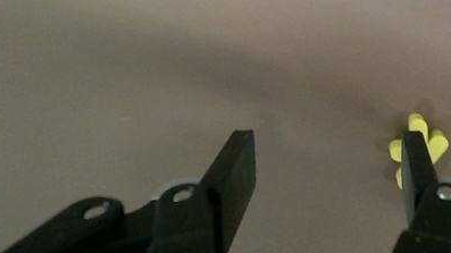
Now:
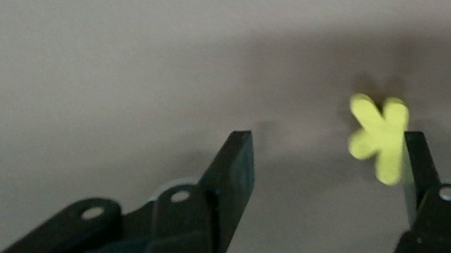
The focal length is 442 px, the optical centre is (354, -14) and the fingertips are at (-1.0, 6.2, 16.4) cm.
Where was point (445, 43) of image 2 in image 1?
out of view
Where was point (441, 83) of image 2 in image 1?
out of view
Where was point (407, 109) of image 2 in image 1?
[447, 144]
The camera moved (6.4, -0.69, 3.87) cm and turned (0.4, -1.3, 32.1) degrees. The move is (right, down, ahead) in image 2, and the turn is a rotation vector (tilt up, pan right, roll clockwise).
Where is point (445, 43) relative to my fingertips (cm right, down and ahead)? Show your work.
In image 1: out of view, so can't triangulate
Estimated depth ≈ 17.9 cm
Right of the camera = (x - centre x) · depth / focal length = (445 - 354) · 17.9 / 442 = 3.7 cm
Down from the camera = (y - centre y) · depth / focal length = (43 - (-14)) · 17.9 / 442 = 2.3 cm
From the fingertips = (right, down, depth) - fingertips = (3.7, 2.3, 17.9) - (-1.0, 6.2, 16.4) = (4.7, -3.9, 1.5) cm
Between the fingers? no
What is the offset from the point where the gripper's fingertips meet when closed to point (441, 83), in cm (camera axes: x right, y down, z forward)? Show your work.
In image 1: out of view, so can't triangulate
Estimated depth ≈ 18.0 cm
Right of the camera = (x - centre x) · depth / focal length = (441 - 354) · 18.0 / 442 = 3.5 cm
Down from the camera = (y - centre y) · depth / focal length = (83 - (-14)) · 18.0 / 442 = 4.0 cm
From the fingertips = (right, down, depth) - fingertips = (3.5, 4.0, 18.0) - (-1.0, 6.2, 16.4) = (4.5, -2.2, 1.6) cm
Between the fingers? no
